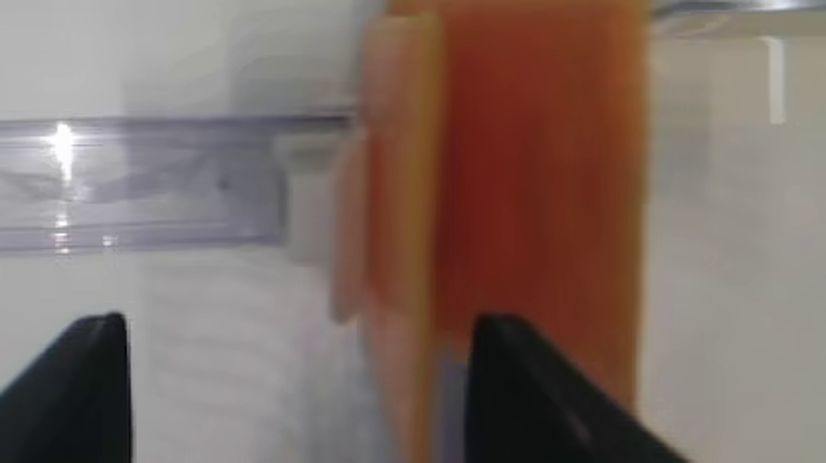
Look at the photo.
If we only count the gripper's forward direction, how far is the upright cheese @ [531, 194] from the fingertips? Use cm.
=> 7
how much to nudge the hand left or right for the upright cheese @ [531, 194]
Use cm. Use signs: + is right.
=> 5
